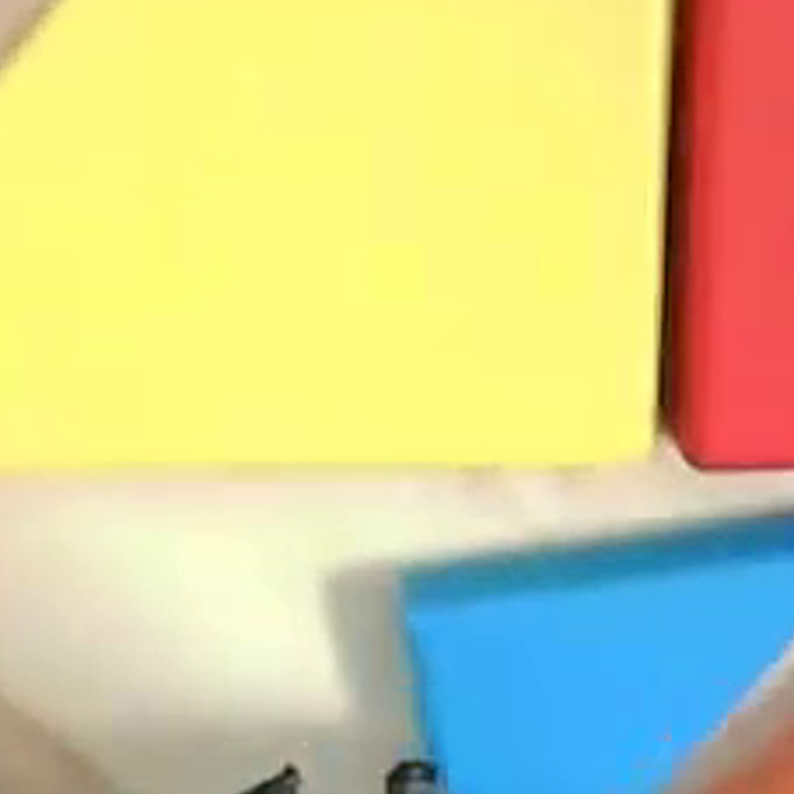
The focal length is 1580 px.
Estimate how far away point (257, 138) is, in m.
0.103
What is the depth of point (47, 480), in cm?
12.2
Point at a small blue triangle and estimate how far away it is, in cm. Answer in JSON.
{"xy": [575, 669], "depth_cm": 11.8}
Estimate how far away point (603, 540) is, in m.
0.121
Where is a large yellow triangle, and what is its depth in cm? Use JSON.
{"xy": [309, 190], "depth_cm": 10.4}
